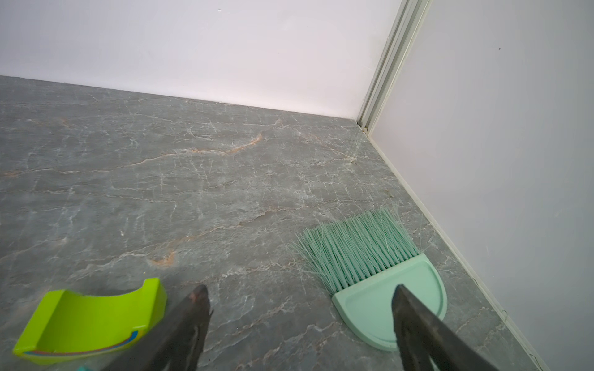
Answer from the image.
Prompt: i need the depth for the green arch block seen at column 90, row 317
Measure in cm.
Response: roughly 12.7 centimeters

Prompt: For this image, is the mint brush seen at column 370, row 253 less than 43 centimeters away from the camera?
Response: yes

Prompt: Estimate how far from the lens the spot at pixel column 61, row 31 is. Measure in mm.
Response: roughly 310 millimeters

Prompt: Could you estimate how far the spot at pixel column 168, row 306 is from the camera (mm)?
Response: roughly 152 millimeters

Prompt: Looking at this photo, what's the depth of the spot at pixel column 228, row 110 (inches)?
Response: roughly 15.4 inches

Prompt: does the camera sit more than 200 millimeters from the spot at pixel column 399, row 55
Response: yes

